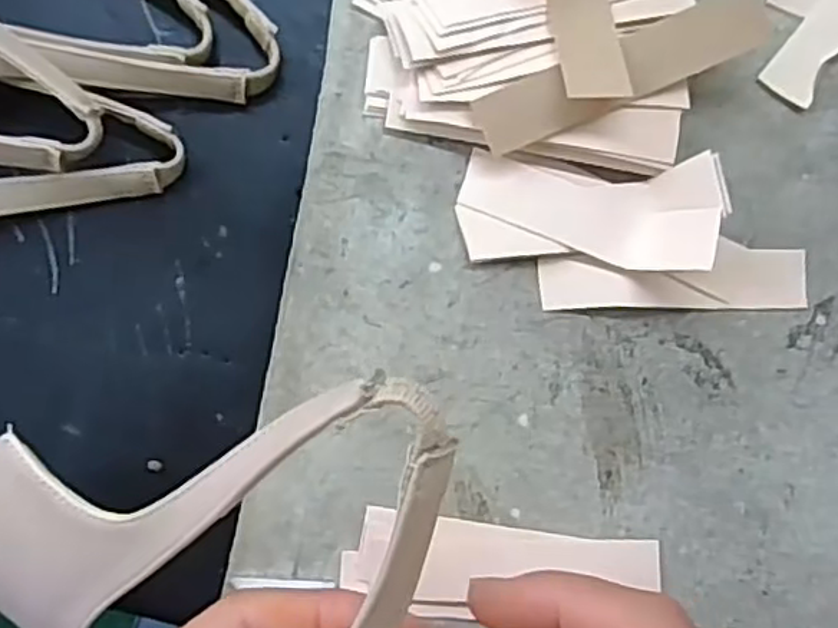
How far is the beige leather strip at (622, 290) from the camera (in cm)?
25.7
